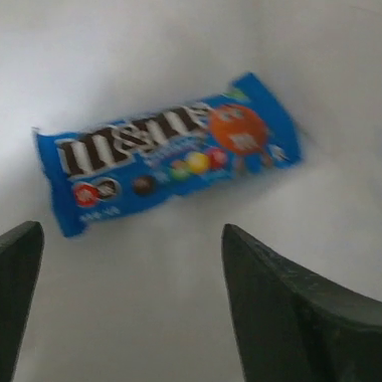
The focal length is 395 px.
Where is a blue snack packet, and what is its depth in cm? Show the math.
Position in the image: (166, 153)
Edges: (49, 183), (293, 119)
Apparent span = sqrt((293 - 49)^2 + (183 - 119)^2) = 252 px
Actual span: about 14.4 cm
Depth = focal length * actual span / apparent span = 395 * 14.4 / 252 = 22.6 cm
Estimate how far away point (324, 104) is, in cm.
23.9
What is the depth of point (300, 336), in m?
0.075
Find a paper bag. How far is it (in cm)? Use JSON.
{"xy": [349, 55], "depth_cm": 25.9}
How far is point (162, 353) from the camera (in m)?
0.172
